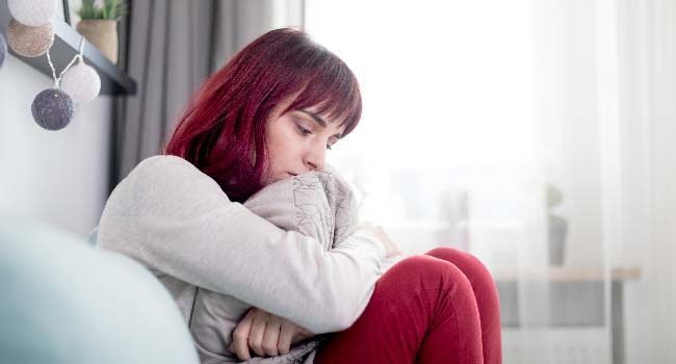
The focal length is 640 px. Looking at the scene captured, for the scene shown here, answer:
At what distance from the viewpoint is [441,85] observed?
2449 mm

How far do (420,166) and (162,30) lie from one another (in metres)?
1.09

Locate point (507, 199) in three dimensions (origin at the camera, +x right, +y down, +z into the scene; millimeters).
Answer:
(627, 64, 2387)

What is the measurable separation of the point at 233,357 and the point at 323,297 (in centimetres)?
19

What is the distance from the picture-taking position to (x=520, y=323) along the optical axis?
233cm

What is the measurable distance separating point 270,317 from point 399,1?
185 centimetres

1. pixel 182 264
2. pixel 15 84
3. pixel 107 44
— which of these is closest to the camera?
pixel 182 264

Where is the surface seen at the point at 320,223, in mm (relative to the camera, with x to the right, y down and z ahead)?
(-25, 59, 927)

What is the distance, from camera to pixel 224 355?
893mm

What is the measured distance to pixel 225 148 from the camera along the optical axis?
1.05 metres

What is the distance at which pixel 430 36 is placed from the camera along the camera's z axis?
246 centimetres

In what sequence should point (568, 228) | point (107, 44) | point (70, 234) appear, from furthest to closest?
point (568, 228), point (107, 44), point (70, 234)

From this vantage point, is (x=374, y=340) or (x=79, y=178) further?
(x=79, y=178)

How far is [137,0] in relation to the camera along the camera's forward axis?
2.40 m

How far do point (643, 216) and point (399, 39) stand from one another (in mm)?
1124

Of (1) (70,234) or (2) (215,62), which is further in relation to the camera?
(2) (215,62)

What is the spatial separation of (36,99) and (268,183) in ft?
1.72

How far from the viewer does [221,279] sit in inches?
31.4

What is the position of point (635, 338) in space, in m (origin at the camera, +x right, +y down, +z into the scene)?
(1.11, 0.58, 2.39)

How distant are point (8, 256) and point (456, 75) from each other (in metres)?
2.19

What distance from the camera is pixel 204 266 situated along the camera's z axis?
31.4 inches

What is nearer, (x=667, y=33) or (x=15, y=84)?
(x=15, y=84)

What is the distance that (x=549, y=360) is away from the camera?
91.0 inches
